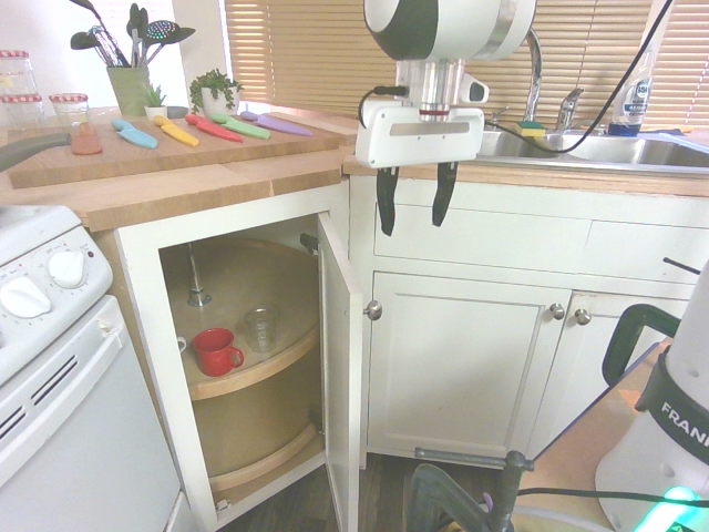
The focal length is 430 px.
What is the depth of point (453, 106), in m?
0.57
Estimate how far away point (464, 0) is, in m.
0.40
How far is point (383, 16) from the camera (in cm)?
40.0
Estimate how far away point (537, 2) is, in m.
0.43
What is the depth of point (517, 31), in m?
0.44
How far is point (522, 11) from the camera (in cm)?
42.5
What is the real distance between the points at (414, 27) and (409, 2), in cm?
2.0
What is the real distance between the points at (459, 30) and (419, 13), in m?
0.05
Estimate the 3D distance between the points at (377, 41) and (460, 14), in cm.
8.2
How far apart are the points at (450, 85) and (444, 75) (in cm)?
1.5
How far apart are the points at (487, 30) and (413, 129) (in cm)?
15.3
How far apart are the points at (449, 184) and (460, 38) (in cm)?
23.8
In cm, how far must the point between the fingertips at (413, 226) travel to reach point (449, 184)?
7.9
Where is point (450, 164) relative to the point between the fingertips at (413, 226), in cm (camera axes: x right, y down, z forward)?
4.9, -8.7, -2.2
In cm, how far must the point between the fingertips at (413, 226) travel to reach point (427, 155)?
10.8
